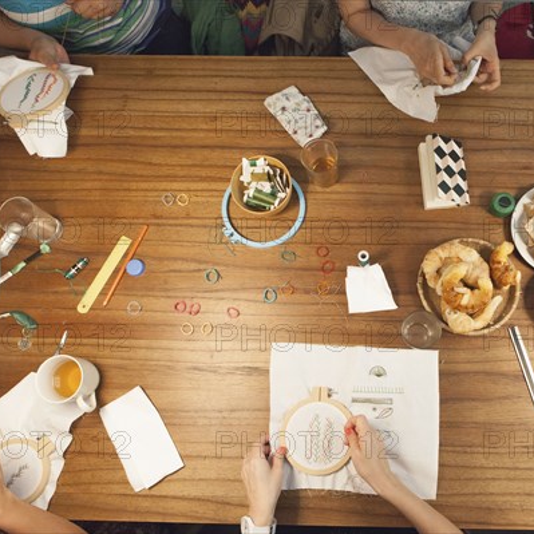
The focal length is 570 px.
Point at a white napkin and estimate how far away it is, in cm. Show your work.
Location: (366, 384)
Edges: (272, 358), (438, 445)
Size in the image = √((438 − 272)² + (445 − 358)²) = 187 px
Actual size ≈ 33.4 cm
Depth = focal length × actual size ÷ size in the image = 570 × 33.4 ÷ 187 = 101.8 cm
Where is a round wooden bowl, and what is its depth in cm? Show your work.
Location: (505, 293)
Edges: (416, 281), (518, 301)
Size in the image = √((518 − 416)² + (301 − 281)²) = 104 px
Actual size ≈ 18.7 cm
Depth = focal length × actual size ÷ size in the image = 570 × 18.7 ÷ 104 = 102.5 cm
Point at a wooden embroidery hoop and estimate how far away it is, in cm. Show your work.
Location: (293, 411)
Edges: (309, 474), (316, 387)
Size in the image = √((316 − 309)² + (474 − 387)²) = 87 px
Actual size ≈ 15.4 cm
Depth = focal length × actual size ÷ size in the image = 570 × 15.4 ÷ 87 = 100.9 cm
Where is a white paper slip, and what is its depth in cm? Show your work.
Location: (141, 439)
Edges: (121, 396), (158, 481)
Size in the image = √((158 − 121)² + (481 − 396)²) = 93 px
Actual size ≈ 16.1 cm
Depth = focal length × actual size ÷ size in the image = 570 × 16.1 ÷ 93 = 98.7 cm
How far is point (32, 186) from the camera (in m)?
1.125
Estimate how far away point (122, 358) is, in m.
1.037
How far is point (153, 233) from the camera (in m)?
1.095
